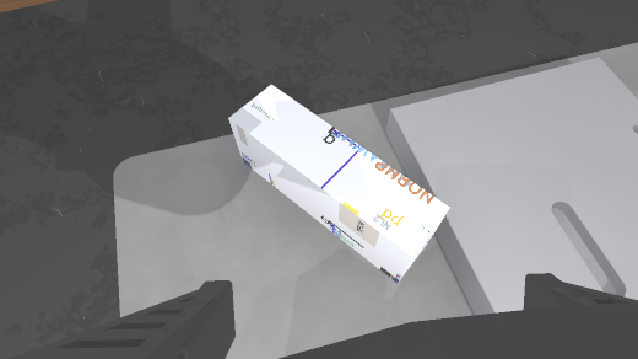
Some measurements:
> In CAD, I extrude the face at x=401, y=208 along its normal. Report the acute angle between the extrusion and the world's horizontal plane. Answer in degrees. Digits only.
90
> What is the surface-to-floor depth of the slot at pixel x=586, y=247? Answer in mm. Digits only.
9
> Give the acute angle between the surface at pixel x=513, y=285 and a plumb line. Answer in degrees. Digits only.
90
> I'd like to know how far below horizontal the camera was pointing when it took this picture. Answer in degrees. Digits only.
60
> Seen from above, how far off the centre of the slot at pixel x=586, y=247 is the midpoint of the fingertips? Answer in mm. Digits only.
148
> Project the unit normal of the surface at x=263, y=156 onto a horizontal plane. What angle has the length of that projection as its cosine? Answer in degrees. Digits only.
0
